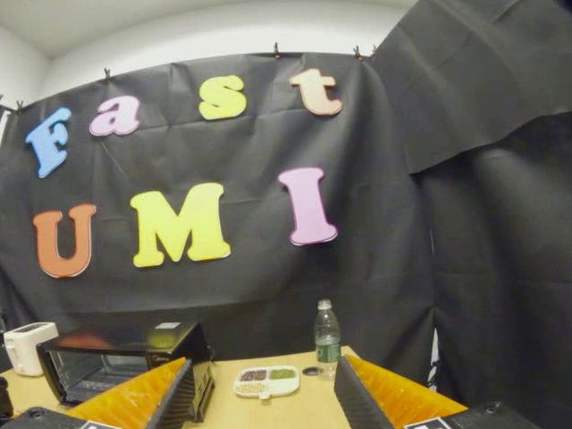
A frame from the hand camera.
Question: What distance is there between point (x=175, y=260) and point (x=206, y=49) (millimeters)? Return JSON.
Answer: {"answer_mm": 1212}

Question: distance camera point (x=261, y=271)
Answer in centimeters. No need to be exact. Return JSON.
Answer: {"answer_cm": 94}

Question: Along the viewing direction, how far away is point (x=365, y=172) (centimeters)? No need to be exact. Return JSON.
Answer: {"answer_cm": 108}

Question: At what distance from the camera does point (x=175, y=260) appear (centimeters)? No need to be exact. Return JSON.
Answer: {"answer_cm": 91}

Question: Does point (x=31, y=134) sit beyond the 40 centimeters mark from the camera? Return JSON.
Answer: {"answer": true}

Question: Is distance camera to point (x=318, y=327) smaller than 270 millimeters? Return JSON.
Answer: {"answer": false}

